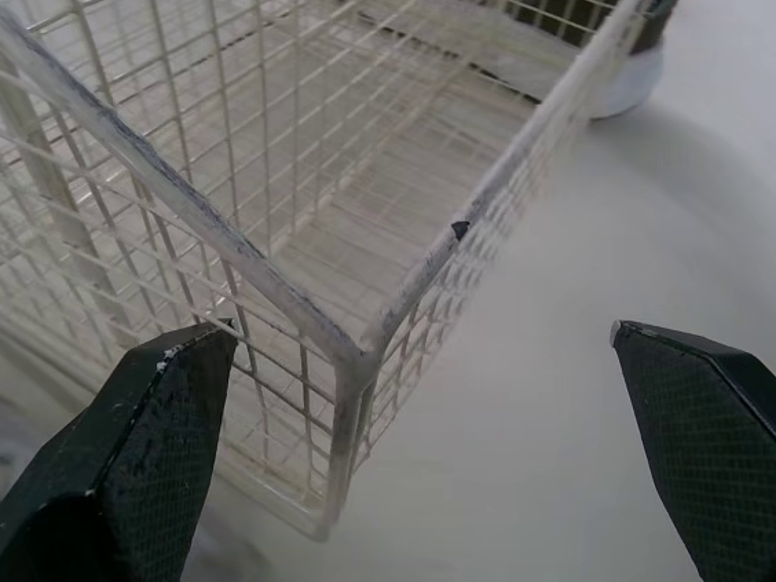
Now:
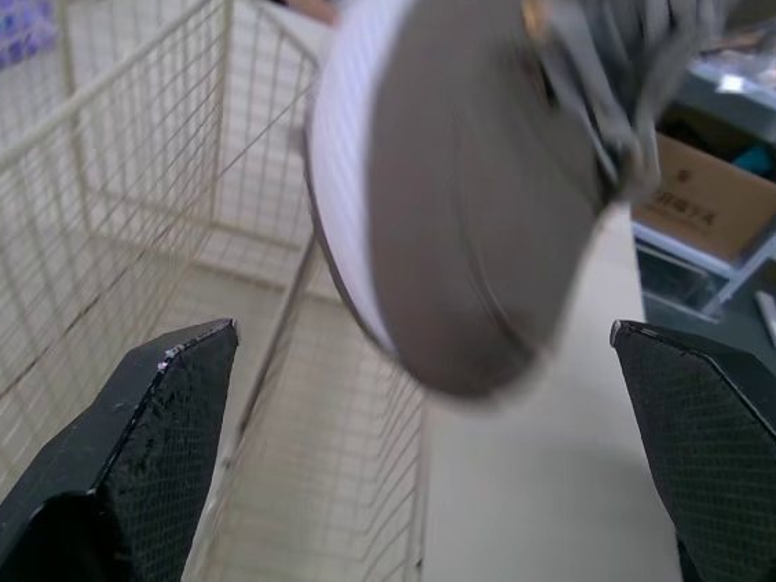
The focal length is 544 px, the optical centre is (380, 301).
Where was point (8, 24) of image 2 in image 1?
out of view
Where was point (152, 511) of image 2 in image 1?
on the gripper
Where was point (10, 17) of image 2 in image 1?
out of view
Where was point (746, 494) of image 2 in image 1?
on the gripper
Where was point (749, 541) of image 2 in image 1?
on the gripper
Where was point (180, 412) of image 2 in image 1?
on the gripper
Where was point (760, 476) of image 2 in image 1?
on the gripper
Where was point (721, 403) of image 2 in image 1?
on the gripper
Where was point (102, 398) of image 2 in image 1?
on the gripper
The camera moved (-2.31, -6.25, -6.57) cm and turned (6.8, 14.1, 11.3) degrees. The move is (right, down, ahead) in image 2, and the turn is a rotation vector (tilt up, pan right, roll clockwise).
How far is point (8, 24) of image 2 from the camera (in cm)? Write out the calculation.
In image 1: out of view, so can't triangulate
Depth by eye ≈ 46.1 cm
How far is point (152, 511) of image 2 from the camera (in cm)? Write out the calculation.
In image 1: it moves with the camera, so can't triangulate
Depth by eye ≈ 6.5 cm
